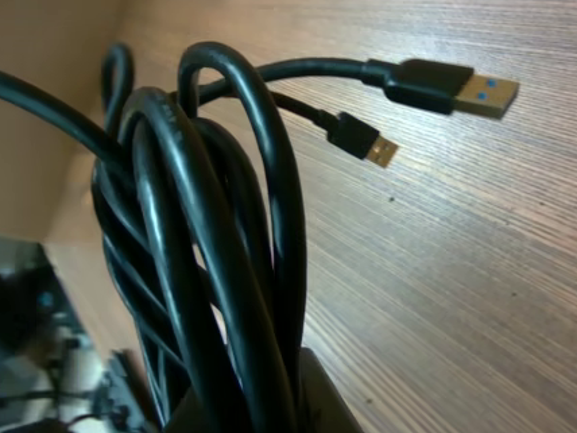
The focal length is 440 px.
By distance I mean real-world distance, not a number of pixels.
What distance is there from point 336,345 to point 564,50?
0.252 metres

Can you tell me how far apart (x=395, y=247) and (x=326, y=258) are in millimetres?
63

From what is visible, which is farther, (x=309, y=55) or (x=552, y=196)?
(x=309, y=55)

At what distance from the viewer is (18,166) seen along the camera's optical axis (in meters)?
0.747

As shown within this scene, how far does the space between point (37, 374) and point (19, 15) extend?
250.2 cm

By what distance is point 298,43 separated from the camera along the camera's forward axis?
42.6cm

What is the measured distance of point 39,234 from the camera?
0.824 meters

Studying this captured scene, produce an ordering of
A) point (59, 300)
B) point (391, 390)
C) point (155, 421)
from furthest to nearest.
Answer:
point (59, 300) → point (155, 421) → point (391, 390)

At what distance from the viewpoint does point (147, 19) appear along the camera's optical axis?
66.4 centimetres

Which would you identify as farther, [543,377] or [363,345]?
[363,345]

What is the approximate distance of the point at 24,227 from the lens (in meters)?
0.802

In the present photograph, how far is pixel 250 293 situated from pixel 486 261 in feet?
0.838

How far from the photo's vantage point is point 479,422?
0.269m

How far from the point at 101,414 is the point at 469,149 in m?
0.497

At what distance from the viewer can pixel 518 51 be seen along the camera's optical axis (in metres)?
0.285

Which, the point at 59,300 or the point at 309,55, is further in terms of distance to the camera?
the point at 59,300

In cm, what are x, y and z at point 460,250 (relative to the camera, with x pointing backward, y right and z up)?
(-29.2, 11.3, -2.2)

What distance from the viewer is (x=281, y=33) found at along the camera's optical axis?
0.446 m

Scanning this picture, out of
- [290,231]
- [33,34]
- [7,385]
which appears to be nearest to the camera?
[290,231]

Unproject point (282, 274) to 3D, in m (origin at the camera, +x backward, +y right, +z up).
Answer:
(-0.077, -0.001, -0.010)

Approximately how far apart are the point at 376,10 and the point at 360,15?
1.6 centimetres

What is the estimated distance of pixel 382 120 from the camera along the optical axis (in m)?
0.347

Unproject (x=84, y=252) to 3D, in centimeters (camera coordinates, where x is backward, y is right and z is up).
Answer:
(-69.8, -33.3, -5.9)
